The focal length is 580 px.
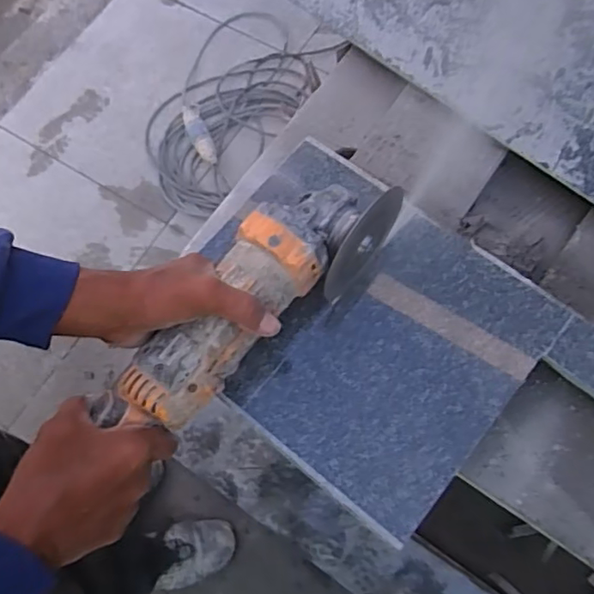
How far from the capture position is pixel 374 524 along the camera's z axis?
17.80 inches

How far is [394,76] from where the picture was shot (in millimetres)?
621

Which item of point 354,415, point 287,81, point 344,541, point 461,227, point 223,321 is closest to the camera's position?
point 223,321

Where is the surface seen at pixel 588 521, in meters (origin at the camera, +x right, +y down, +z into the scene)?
(0.242, 0.187, 0.479)

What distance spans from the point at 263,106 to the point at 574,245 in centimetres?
112.3

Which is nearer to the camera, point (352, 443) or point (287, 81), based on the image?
point (352, 443)

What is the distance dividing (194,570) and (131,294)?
89.4cm

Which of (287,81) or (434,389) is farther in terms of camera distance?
(287,81)

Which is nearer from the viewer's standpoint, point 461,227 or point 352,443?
point 352,443

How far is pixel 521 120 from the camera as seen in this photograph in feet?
1.91

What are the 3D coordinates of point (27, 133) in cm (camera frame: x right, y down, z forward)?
(-73.2, -44.5, 156.9)

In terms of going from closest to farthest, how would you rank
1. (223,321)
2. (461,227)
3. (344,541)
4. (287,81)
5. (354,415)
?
(223,321), (354,415), (461,227), (344,541), (287,81)

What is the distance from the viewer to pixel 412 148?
593mm

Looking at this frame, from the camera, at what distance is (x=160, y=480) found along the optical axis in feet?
3.88

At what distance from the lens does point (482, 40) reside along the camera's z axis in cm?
62.1

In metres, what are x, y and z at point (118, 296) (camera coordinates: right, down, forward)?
(-0.124, 0.000, 0.403)

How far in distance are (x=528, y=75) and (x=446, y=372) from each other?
1.079 feet

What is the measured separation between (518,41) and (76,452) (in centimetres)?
58.5

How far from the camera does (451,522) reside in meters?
1.16

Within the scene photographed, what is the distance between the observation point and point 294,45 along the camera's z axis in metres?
1.59

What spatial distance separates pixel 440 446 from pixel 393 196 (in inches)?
8.15

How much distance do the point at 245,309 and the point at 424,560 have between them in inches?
33.98

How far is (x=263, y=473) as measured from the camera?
1.18 metres
